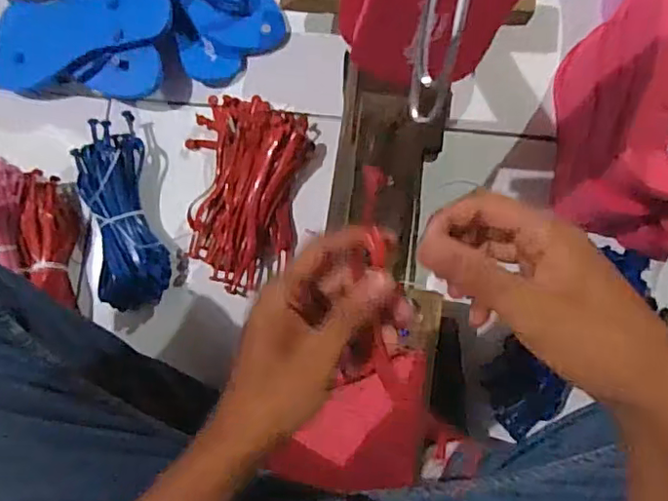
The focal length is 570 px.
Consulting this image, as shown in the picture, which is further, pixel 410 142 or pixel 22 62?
pixel 22 62

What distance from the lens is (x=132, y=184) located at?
0.66 m

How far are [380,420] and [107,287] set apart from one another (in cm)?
34.5

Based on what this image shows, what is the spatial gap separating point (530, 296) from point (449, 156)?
46.7cm

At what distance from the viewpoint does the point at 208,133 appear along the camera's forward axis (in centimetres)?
69.8

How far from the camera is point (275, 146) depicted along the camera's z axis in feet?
2.14

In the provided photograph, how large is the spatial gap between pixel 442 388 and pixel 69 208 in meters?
0.47

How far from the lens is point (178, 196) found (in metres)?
0.69

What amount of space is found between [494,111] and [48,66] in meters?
0.55

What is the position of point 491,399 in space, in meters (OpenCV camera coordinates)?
(0.170, 0.162, 0.654)

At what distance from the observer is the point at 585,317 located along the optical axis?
265 mm

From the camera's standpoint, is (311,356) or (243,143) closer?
(311,356)

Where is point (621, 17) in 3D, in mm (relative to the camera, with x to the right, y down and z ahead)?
(275, -226, 563)

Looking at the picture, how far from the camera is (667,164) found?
47.1 cm

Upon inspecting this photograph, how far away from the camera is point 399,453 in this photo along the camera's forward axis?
22.54 inches

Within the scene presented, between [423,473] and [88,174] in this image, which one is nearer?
[423,473]

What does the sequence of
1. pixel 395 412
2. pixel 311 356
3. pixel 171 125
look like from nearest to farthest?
pixel 311 356 < pixel 395 412 < pixel 171 125

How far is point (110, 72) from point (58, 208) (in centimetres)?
17.3

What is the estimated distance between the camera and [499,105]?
28.02 inches

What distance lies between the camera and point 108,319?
678mm

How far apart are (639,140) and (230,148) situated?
0.42 metres

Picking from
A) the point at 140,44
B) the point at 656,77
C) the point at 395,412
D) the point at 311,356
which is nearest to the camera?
the point at 311,356

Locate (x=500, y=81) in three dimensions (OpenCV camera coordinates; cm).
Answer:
(20.4, -21.0, 71.5)
